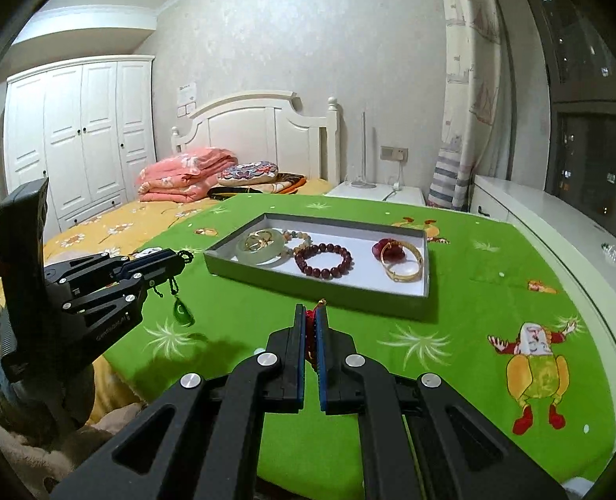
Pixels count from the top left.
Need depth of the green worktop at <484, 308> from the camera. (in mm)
229 mm
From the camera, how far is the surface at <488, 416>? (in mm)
118 mm
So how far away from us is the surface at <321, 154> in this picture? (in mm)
1518 mm
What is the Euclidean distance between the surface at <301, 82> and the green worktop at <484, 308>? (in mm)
1656 mm
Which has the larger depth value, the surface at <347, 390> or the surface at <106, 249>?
the surface at <106, 249>
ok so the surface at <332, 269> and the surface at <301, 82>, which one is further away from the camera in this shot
the surface at <301, 82>
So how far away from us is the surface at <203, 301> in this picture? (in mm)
277 mm
